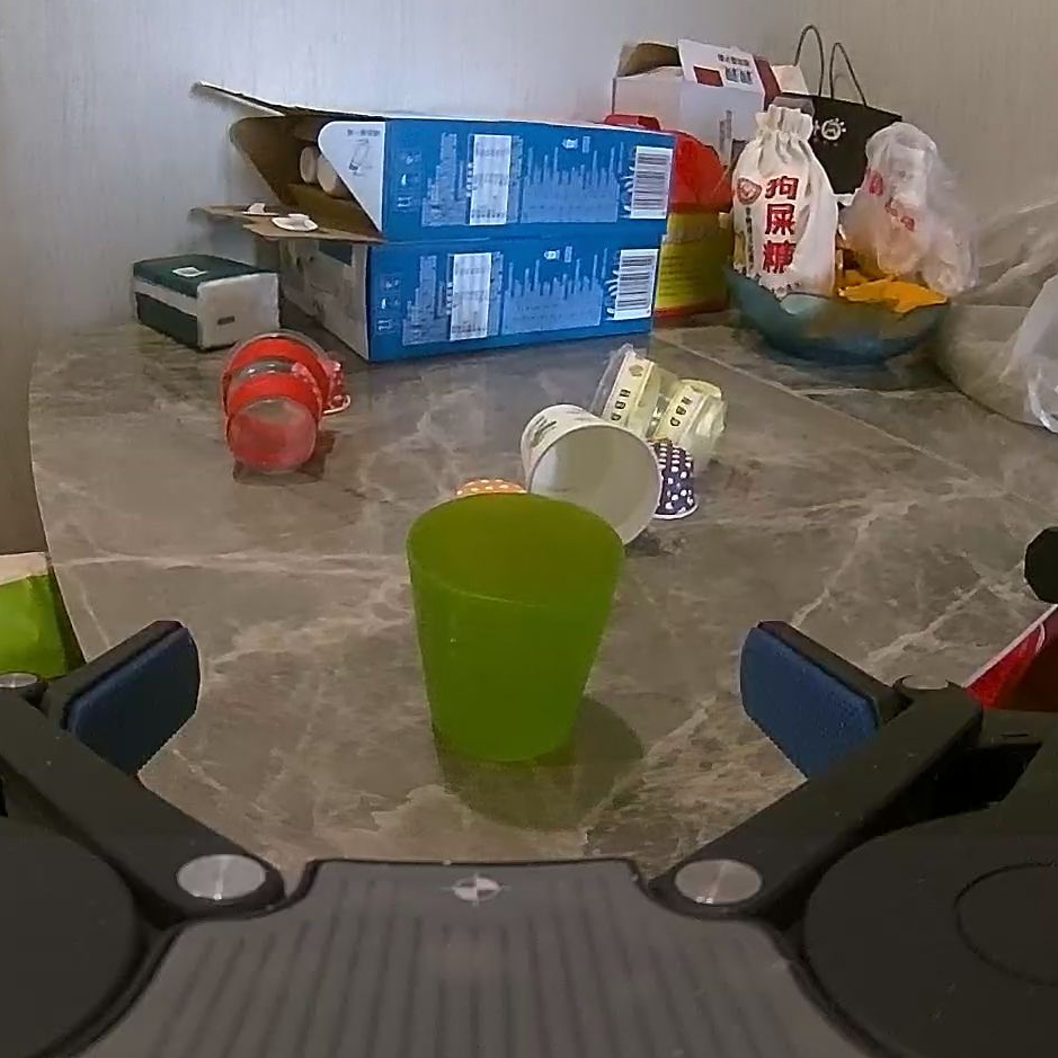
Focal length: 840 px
32 millimeters: is the green plastic cup @ (545, 621) wider than that? Answer yes or no. yes
From end to end, how long is the green plastic cup @ (545, 621)? [mm] approx. 99 millimeters
Which has more distance from the camera: the white paper cup @ (589, 463) or the green plastic cup @ (545, 621)? the white paper cup
Distance between the white paper cup @ (589, 463) and the green plastic cup @ (545, 621) please
[mm] approx. 175 millimeters
